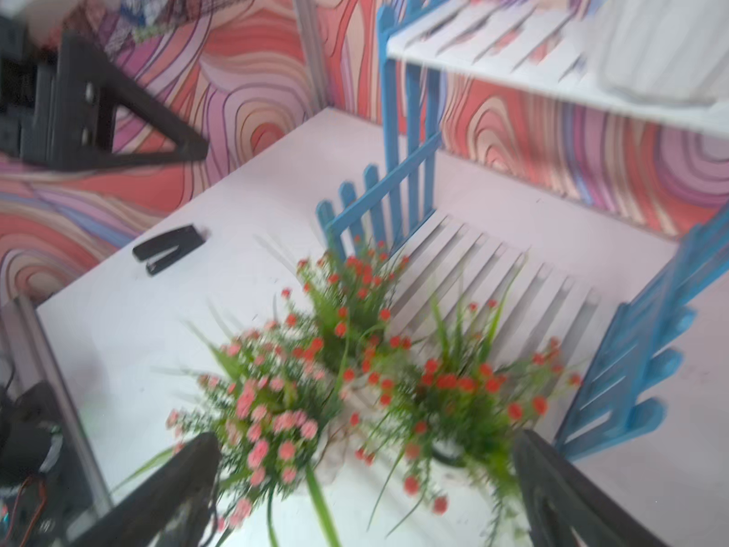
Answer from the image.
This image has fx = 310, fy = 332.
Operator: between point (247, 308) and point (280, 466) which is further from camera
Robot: point (247, 308)
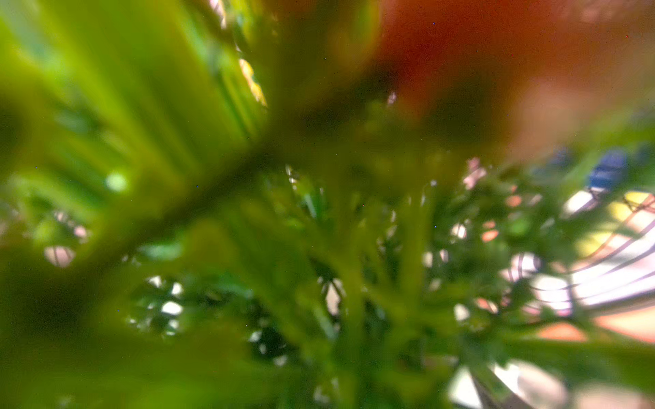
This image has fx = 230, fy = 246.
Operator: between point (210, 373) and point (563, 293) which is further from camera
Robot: point (563, 293)
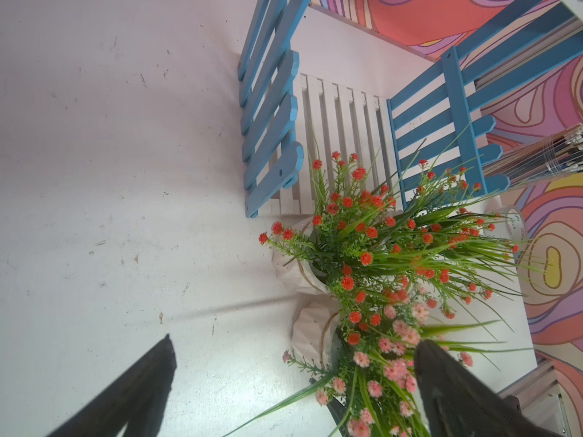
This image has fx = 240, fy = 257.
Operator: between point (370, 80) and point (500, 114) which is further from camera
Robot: point (500, 114)
